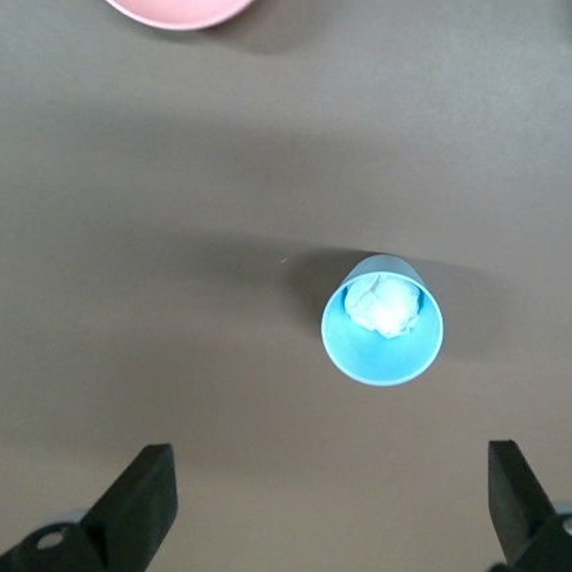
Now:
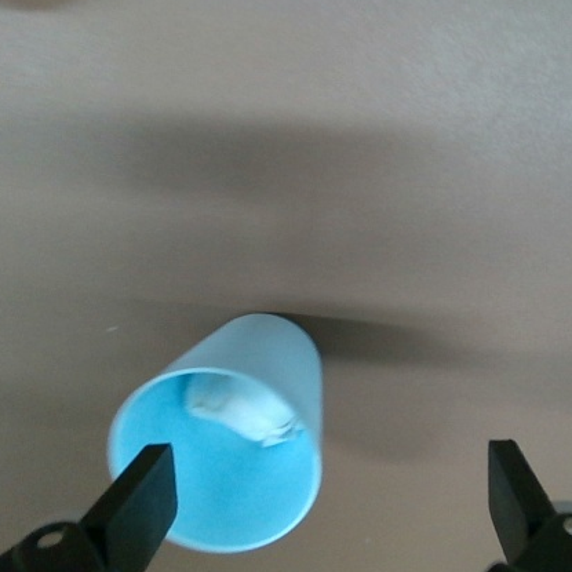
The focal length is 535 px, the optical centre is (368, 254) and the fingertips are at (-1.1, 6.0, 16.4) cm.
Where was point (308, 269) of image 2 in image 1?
[417, 227]
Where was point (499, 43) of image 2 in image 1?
[552, 92]
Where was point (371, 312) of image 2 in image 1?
[456, 257]
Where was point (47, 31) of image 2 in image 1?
[273, 69]
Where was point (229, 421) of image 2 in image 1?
[368, 323]
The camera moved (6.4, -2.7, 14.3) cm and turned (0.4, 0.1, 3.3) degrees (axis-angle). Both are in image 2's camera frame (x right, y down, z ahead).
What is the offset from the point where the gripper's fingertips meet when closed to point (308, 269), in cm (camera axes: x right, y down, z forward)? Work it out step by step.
Match in image 1: (417, 227)
Lens distortion: small
With the camera's turn undone = (417, 227) rotated by (-0.4, -0.1, -3.3) degrees = (415, 228)
Parallax in x = 415 - 308 = 107 px
Pixels from centre = 415 - 368 = 47 px
Depth = (focal length × move right - pixels from centre × move ahead) / parallax = (535 × 6.4 - 47 × 14.3) / 107 = (3424 - 672.1) / 107 = 2751.9 / 107 = 25.7 cm
Right of the camera = (x - centre x) × depth / focal length = (308 - 368) × 25.7 / 535 = -2.9 cm
Down from the camera = (y - centre y) × depth / focal length = (269 - 254) × 25.7 / 535 = 0.7 cm
From the fingertips = (right, down, depth) - fingertips = (-2.9, 0.7, 25.7) - (-1.1, 6.0, 16.4) = (-1.8, -5.3, 9.3) cm
Is that point where the fingertips would close? no
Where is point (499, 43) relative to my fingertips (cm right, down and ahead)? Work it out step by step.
Match in image 1: (552, 92)
Lens distortion: small
With the camera's turn undone = (552, 92) rotated by (-0.4, -0.1, -3.3) degrees = (541, 86)
Parallax in y = 86 - 43 = 43 px
Pixels from centre = 86 - 254 = -168 px
Depth = (focal length × move down - pixels from centre × move ahead) / parallax = (535 × (-2.7) - (-168) × 14.3) / 43 = (-1444.5 - (-2402.4)) / 43 = 957.9 / 43 = 22.3 cm
Right of the camera = (x - centre x) × depth / focal length = (499 - 368) × 22.3 / 535 = 5.5 cm
Down from the camera = (y - centre y) × depth / focal length = (43 - 254) × 22.3 / 535 = -8.8 cm
From the fingertips = (right, down, depth) - fingertips = (5.5, -8.8, 22.3) - (-1.1, 6.0, 16.4) = (6.6, -14.8, 5.9) cm
Is that point where the fingertips would close? no
